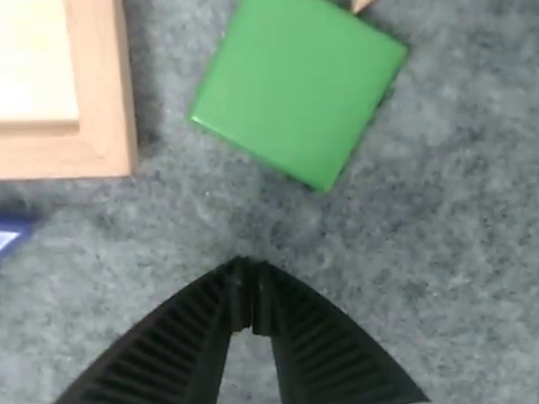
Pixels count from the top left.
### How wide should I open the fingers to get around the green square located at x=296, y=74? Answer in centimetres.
3.4 cm.

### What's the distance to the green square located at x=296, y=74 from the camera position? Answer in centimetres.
9.6 cm.

